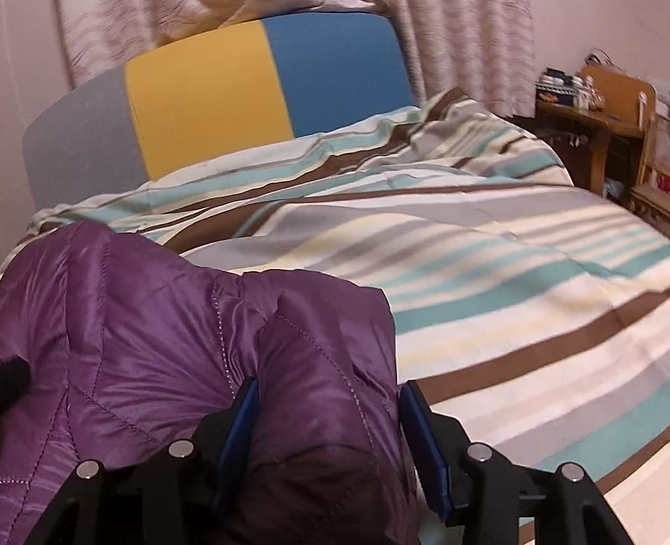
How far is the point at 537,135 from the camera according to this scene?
1.20m

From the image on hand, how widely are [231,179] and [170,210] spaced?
0.524 ft

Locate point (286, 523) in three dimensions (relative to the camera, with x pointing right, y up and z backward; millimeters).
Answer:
(-13, -67, -70)

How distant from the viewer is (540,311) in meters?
0.18

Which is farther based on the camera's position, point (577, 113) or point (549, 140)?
point (549, 140)

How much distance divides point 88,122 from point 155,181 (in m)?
0.28

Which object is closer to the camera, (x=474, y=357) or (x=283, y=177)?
(x=474, y=357)

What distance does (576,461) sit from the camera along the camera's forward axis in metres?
0.10

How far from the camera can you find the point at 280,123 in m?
0.79

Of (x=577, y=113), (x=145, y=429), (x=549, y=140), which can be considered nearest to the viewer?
(x=145, y=429)

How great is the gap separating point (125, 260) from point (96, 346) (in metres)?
0.04

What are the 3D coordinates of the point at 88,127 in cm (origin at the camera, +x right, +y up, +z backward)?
(-63.8, 40.5, -62.9)

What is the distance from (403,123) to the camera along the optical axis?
2.538 ft

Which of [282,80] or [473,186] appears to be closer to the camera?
[473,186]

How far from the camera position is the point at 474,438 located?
0.428 feet

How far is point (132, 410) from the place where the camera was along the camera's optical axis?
100 millimetres

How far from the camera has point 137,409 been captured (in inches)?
4.00

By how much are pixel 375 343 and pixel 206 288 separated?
78 mm

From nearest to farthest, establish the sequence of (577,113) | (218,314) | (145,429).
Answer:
(145,429) < (218,314) < (577,113)

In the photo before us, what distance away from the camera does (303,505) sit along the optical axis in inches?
2.89

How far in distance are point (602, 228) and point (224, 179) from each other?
2.390 feet

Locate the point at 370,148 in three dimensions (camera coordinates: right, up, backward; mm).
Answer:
(87, 307, -771)

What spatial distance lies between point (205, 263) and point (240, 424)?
22.3 cm
